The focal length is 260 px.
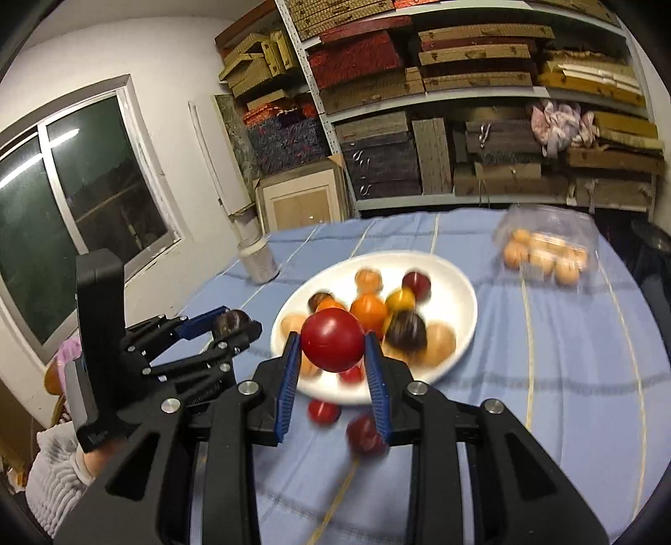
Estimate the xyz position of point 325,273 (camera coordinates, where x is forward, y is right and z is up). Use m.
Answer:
(0.416, -0.010, 0.003)

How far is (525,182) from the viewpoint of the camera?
0.899m

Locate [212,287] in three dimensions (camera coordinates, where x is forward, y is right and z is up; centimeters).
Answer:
(57.1, -28.4, -2.8)

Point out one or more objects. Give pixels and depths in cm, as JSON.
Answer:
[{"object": "plate", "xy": [457, 277], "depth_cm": 30.8}, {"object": "mangosteen", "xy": [229, 322], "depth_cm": 21.7}, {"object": "red tomato", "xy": [332, 338], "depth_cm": 11.4}]

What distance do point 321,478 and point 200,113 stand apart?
1768 mm

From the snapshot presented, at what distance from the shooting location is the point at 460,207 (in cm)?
116.3

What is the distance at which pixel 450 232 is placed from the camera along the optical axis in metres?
0.469

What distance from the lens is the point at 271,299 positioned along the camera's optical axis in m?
0.468

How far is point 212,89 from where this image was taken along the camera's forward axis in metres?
1.251

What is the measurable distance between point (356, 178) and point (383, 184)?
153mm

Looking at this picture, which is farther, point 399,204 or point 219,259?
point 219,259

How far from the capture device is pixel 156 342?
0.177m

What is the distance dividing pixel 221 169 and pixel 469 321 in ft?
5.305

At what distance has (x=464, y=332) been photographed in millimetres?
241

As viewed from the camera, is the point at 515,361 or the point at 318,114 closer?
the point at 515,361

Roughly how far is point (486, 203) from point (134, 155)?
75.44 inches

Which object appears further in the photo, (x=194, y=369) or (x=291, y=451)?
(x=291, y=451)

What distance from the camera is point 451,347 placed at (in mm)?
222
